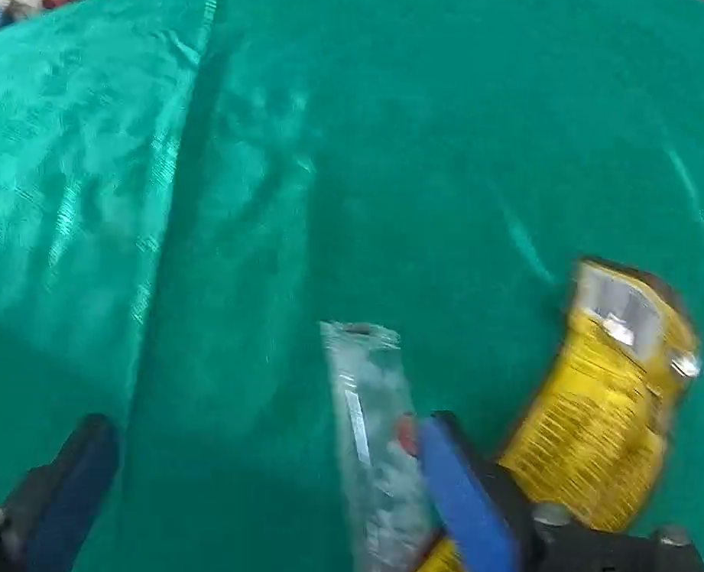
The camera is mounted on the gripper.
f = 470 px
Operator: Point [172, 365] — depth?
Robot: 14.0 centimeters, roughly.
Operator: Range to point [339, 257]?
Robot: It's 15.7 centimeters away.
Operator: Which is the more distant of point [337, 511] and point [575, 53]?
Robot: Point [575, 53], it's more distant.
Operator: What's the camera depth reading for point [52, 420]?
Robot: Point [52, 420] sits about 12.9 centimeters away.
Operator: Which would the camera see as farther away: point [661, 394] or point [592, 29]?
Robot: It would be point [592, 29].
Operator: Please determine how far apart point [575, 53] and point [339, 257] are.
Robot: About 18.4 centimeters apart.
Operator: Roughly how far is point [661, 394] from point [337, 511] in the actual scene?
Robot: Around 9.4 centimeters, point to point.
